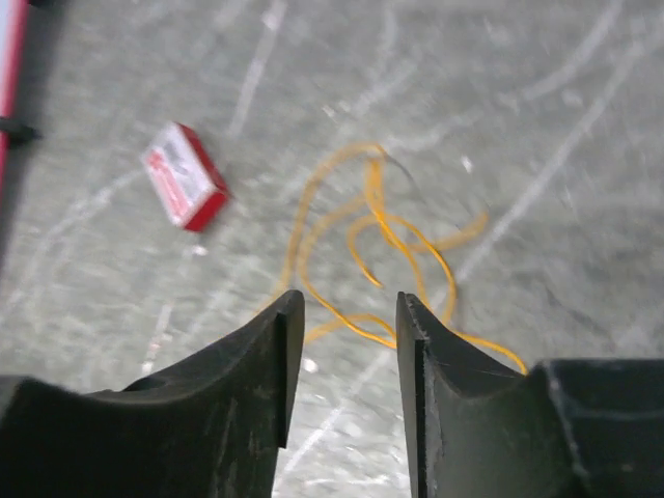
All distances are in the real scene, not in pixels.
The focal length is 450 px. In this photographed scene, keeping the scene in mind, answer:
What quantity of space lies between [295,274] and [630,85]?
0.187 m

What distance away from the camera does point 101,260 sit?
35.3 centimetres

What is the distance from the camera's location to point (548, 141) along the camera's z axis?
197 millimetres

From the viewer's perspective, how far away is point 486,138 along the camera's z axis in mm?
213

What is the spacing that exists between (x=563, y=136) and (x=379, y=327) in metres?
0.124

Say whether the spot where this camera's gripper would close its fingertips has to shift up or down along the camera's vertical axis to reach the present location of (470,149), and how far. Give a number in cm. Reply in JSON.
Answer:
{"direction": "up", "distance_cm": 6.7}

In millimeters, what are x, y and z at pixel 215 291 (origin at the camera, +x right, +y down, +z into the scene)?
(-72, 26, 287)

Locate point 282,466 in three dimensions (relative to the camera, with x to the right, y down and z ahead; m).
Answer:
(-0.025, 0.114, 0.238)

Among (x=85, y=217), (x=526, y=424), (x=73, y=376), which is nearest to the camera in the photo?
(x=526, y=424)

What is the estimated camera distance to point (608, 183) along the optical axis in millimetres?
181

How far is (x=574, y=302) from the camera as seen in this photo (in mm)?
180

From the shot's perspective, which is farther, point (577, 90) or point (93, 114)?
point (93, 114)

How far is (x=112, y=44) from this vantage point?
15.91 inches

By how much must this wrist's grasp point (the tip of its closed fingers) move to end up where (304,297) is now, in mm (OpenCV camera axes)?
(-21, 9, 101)

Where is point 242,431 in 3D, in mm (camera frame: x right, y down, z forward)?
(-17, 35, 87)

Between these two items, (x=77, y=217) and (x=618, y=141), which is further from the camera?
(x=77, y=217)

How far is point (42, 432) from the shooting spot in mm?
40

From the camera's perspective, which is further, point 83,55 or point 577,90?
point 83,55

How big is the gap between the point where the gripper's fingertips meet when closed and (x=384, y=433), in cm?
9.6

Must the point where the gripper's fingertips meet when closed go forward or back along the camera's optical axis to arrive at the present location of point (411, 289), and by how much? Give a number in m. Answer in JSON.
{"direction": "forward", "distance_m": 0.070}

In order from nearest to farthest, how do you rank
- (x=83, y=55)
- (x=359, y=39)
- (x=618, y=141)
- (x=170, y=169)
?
1. (x=618, y=141)
2. (x=359, y=39)
3. (x=170, y=169)
4. (x=83, y=55)

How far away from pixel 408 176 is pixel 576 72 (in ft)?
0.299

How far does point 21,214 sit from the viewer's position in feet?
1.405

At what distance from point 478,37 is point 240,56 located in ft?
0.549

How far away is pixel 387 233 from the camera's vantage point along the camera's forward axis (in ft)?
0.759

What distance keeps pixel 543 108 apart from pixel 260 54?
19.1cm

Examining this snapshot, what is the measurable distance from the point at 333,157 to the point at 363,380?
0.124 metres
